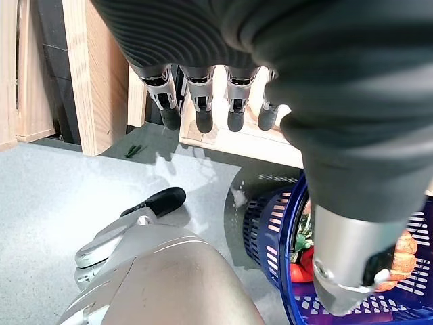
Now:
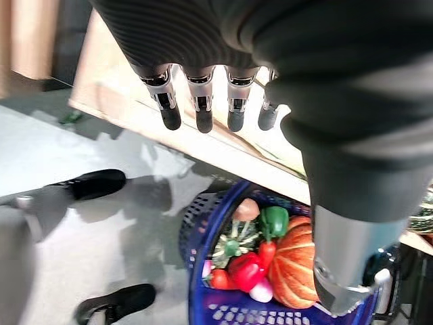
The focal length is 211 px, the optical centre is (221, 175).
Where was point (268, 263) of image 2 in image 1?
hidden
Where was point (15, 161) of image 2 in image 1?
[97, 195]
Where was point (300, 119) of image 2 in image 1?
on the gripper
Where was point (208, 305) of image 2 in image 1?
[294, 297]
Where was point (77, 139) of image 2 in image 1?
[141, 167]
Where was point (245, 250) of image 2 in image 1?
[312, 242]
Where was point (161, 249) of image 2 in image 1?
[229, 252]
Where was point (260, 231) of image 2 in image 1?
hidden
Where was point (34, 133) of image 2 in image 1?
[108, 169]
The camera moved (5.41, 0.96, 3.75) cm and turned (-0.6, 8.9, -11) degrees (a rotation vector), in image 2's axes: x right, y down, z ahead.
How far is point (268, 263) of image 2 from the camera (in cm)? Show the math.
Same point in image 1: hidden, so can't triangulate
Depth: about 53.3 cm
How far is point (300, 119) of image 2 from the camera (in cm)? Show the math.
Same point in image 1: it moves with the camera, so can't triangulate
Depth: about 5.9 cm
